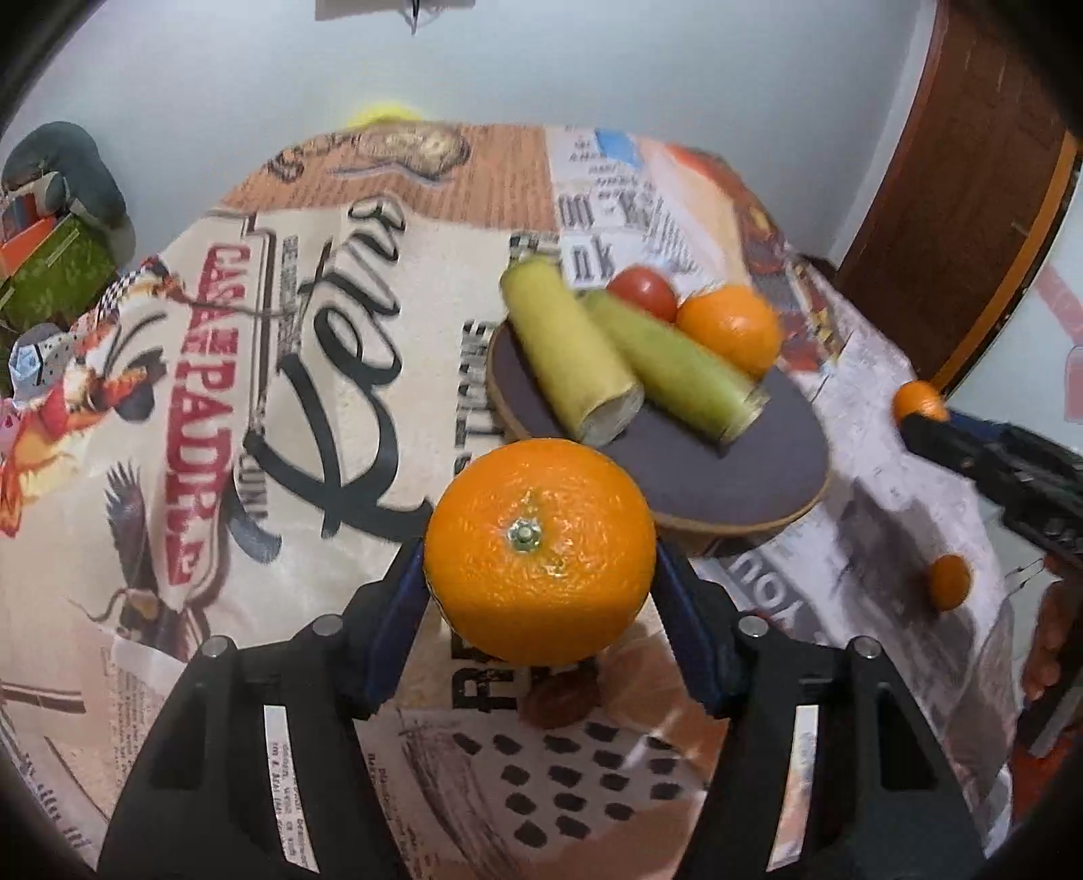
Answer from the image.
To get the large orange at column 539, row 539 over to the printed newspaper-style cloth at column 272, row 407, would it have to go right or left in the image?
Left.
Which direction, right or left, gets the dark round plate at column 757, row 484 over to the large orange at column 539, row 539?
Left.
In the wrist camera image, does the printed newspaper-style cloth at column 272, row 407 need to be moved right or left to be at the red tomato at column 637, row 286?
Right.
Is a finger opening of 0.03 m wide enough for the large orange at column 539, row 539? Yes or no?
No.
in the photo, does the large orange at column 539, row 539 have to go down or up to get to the red tomato at column 637, row 286?
Up.
